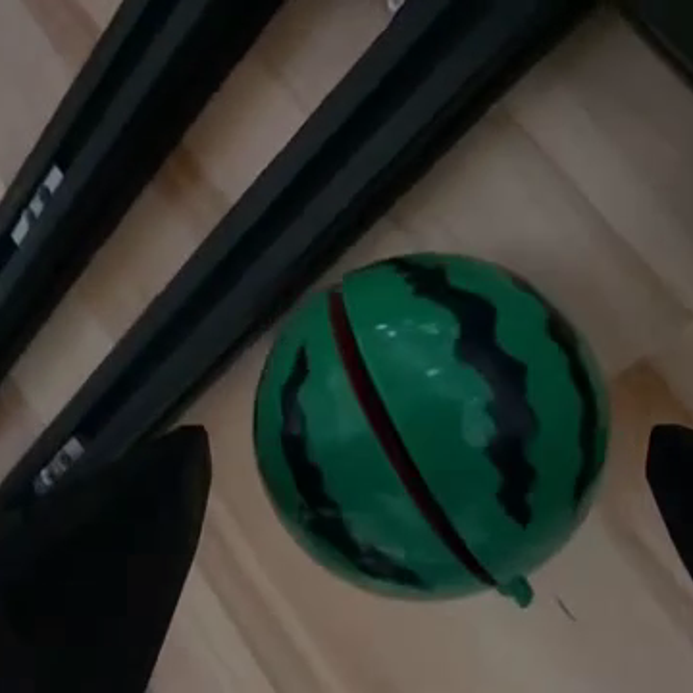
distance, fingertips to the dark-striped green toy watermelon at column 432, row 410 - 2.4 centimetres
